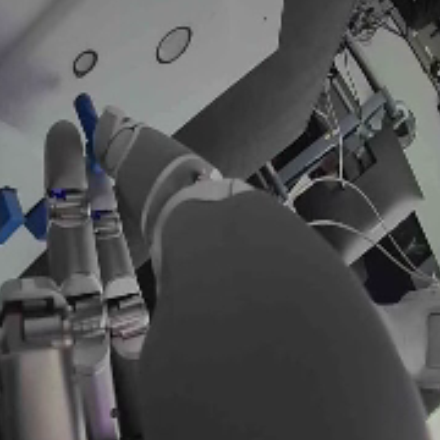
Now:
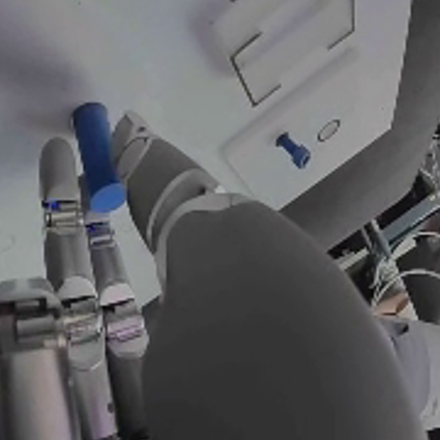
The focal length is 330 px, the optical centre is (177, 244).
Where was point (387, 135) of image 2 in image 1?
[273, 66]
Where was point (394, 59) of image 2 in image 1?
out of view
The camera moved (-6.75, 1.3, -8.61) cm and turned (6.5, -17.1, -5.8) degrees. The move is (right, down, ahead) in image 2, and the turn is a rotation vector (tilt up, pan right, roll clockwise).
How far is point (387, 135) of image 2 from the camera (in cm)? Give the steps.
Same point in image 1: (273, 66)
Lens distortion: too large to triangulate
Estimated depth: about 32.8 cm
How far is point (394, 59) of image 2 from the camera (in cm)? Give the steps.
Same point in image 1: out of view, so can't triangulate
Estimated depth: about 21.7 cm
